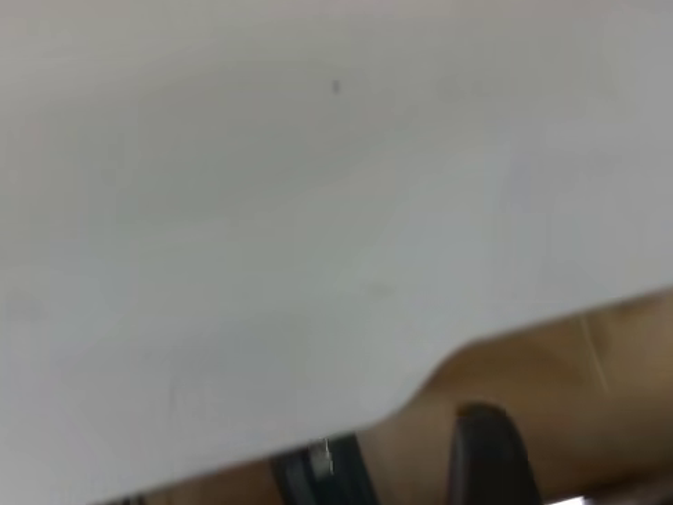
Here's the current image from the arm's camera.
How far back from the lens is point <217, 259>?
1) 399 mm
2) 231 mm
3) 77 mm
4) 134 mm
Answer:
1
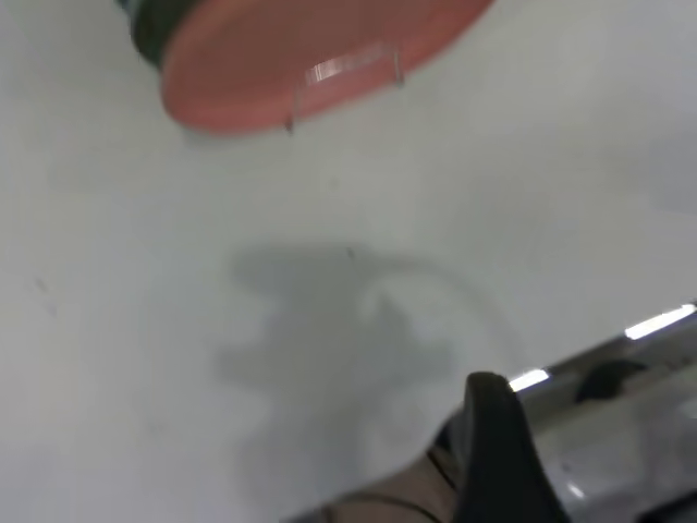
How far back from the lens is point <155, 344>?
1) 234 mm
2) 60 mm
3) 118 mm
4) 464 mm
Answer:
4
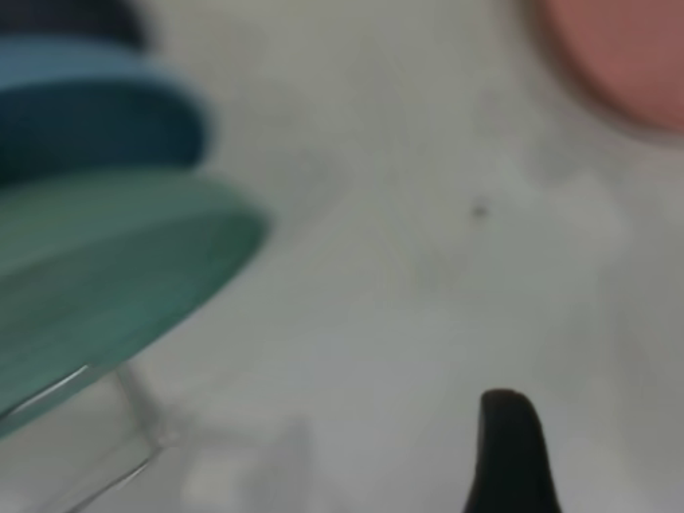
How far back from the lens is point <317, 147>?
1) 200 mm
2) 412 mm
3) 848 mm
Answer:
2
